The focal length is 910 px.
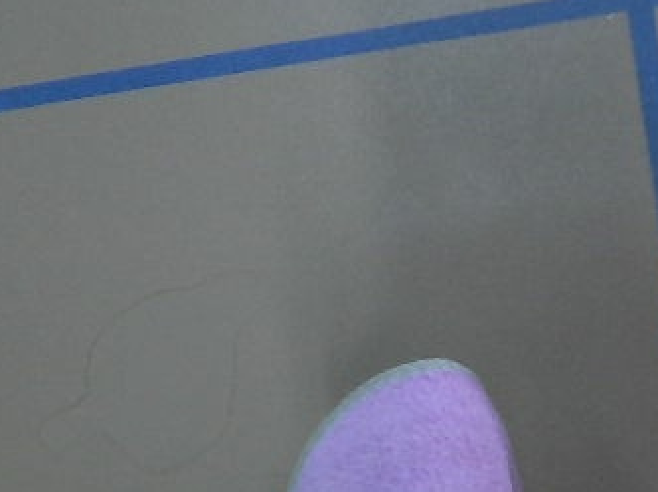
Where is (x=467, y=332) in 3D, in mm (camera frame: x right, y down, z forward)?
(51, 32, 333)

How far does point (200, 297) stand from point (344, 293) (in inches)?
2.26

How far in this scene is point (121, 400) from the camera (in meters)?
0.357

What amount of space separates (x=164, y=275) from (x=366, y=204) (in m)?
0.085

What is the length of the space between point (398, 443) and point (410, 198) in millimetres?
143

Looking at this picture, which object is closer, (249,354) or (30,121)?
(249,354)

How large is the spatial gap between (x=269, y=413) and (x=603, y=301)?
0.130m

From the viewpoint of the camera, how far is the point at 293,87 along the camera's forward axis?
0.374 m

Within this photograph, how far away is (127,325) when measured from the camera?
0.364m

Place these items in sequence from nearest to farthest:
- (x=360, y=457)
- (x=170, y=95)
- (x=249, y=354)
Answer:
1. (x=360, y=457)
2. (x=249, y=354)
3. (x=170, y=95)

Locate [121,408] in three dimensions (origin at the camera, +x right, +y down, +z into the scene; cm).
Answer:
(-8.0, 6.3, 35.6)

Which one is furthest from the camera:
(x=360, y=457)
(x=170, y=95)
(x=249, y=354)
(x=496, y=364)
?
(x=170, y=95)

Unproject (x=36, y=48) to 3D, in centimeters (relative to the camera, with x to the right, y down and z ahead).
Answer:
(-12.4, -8.4, 40.6)

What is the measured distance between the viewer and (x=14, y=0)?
0.415 meters

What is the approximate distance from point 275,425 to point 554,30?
0.186m

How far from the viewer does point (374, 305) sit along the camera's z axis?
344 millimetres

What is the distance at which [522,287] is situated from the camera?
1.089 ft

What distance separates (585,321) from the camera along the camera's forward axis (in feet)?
1.061

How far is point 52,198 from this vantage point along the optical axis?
0.386 metres

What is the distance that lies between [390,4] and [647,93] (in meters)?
0.108

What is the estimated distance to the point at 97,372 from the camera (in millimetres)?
362

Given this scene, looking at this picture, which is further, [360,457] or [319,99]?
[319,99]

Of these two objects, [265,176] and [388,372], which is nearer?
[388,372]
